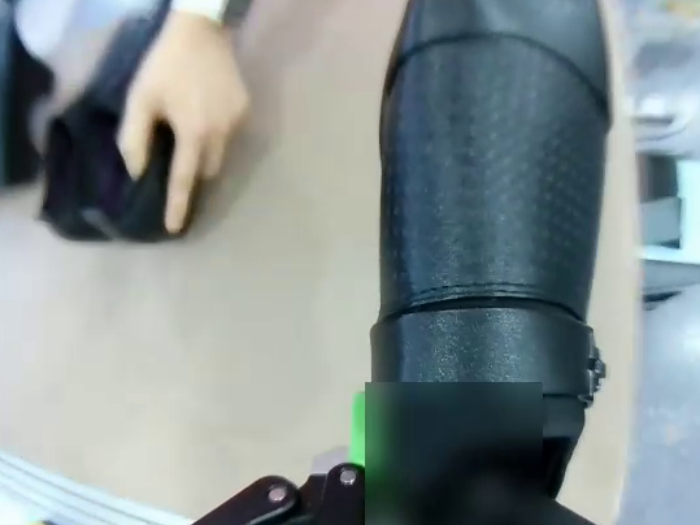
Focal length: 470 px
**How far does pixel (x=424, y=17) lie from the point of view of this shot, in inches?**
5.1

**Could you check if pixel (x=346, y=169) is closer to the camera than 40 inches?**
yes

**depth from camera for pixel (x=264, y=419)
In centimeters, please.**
42.0

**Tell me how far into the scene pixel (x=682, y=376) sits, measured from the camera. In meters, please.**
1.023

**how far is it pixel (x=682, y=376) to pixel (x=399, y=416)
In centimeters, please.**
130.0

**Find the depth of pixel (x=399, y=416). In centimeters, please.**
10.3

